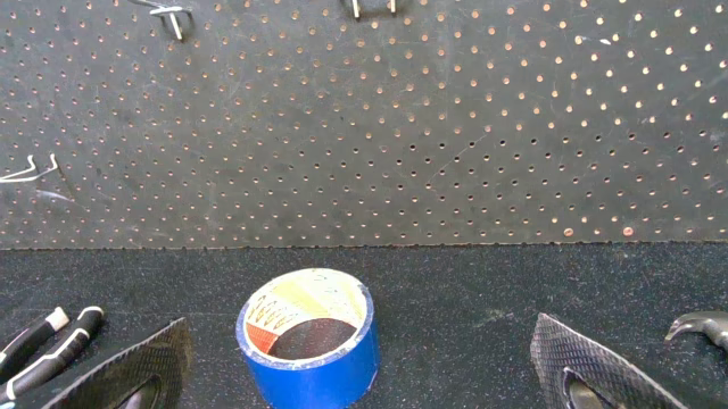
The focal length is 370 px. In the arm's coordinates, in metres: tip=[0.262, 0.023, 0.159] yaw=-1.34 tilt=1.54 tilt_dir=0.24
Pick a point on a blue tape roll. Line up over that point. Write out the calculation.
Blue tape roll: pixel (307, 335)
Spot straight below the gripper: below the picture
Offset right in the picture ≈ -0.061 m
Offset up in the picture ≈ 0.129 m
Picture right, in the arm's axes = (cos(yaw), sin(yaw)) = (cos(-1.34), sin(-1.34)) = (0.229, -0.973)
Picture up, in the arm's axes = (-sin(yaw), cos(yaw)) = (0.973, 0.229)
Move = offset right · picture right + offset up · picture up = -0.061 · (0.229, -0.973) + 0.129 · (0.973, 0.229) = (0.112, 0.089) m
New position = tip + move = (0.262, 0.023) + (0.112, 0.089) = (0.374, 0.112) m
Distance to move = √(0.112² + 0.089²) = 0.143 m
Lined up before moving (within 0.02 m)? 0.143 ≥ 0.02, so no
